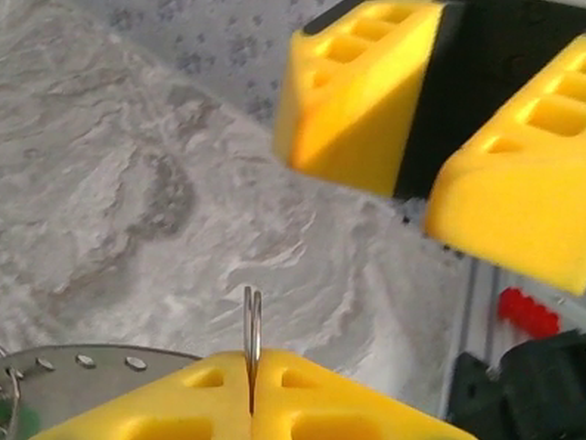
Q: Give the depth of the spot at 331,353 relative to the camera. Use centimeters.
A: Roughly 53.1 centimeters.
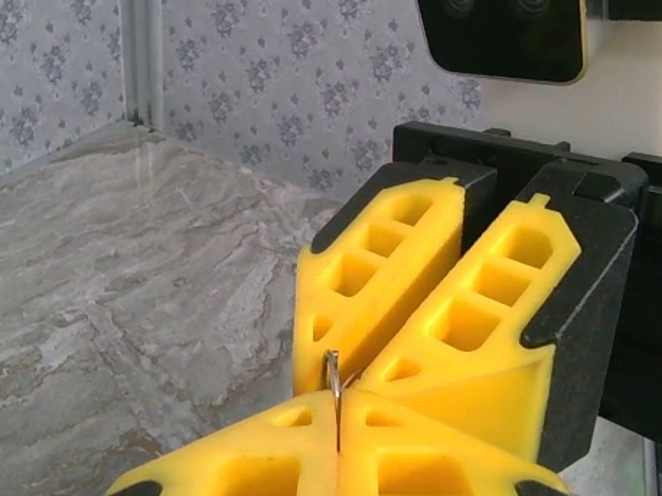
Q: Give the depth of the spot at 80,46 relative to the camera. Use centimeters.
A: Roughly 72.4 centimeters.
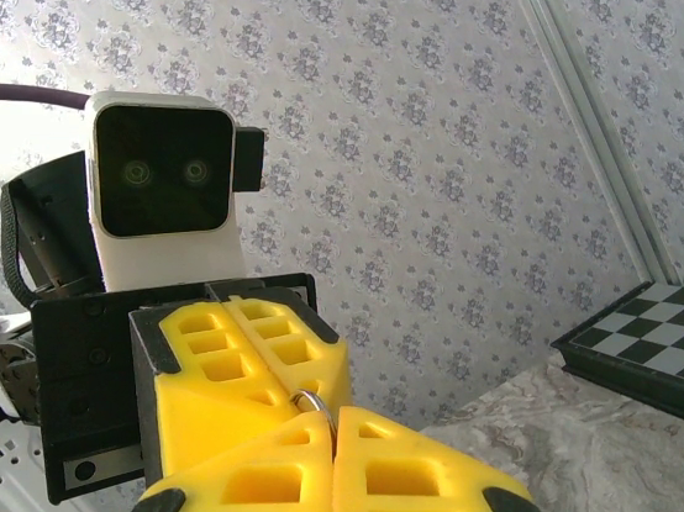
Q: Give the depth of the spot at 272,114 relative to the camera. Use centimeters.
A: Roughly 70.1 centimeters.
